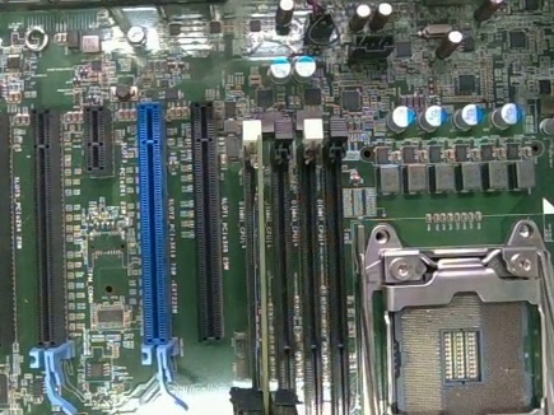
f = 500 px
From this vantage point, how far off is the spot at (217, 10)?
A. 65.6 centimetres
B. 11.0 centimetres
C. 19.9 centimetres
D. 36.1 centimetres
C. 19.9 centimetres
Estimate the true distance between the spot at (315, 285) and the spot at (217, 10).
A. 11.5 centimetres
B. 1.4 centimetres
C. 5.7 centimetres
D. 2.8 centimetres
A. 11.5 centimetres
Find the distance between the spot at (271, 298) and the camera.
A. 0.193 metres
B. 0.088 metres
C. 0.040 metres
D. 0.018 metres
A. 0.193 metres
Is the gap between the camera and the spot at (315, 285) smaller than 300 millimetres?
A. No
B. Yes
B. Yes
